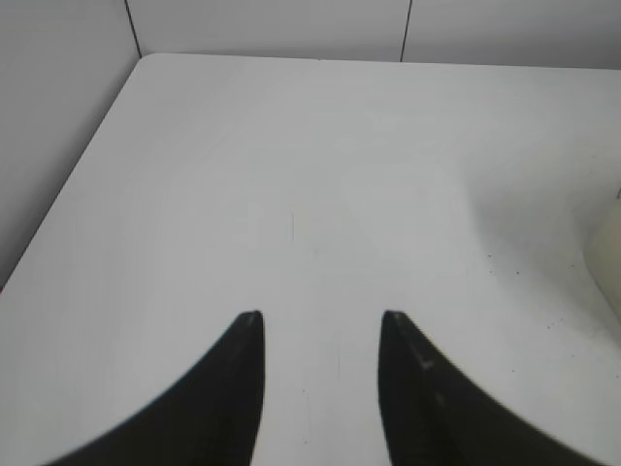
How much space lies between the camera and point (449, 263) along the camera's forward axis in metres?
0.446

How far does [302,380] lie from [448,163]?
0.305 m

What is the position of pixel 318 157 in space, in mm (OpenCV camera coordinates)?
(10, -69, 552)

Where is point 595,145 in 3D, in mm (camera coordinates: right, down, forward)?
(336, -85, 569)

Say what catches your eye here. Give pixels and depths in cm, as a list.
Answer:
- bag (612, 251): 40.3 cm

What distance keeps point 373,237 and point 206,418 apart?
15.86 inches

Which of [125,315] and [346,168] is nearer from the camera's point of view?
[125,315]

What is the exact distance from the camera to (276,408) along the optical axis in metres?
0.353

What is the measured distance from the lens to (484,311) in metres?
0.412

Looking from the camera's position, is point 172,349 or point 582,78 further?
point 582,78

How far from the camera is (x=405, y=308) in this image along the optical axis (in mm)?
413

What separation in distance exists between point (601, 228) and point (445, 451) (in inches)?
16.87

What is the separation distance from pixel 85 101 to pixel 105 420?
0.409 meters

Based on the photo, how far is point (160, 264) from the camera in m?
0.443

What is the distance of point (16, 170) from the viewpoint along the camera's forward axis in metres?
0.483

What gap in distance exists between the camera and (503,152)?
0.559 metres

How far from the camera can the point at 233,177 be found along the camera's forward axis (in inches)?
20.76
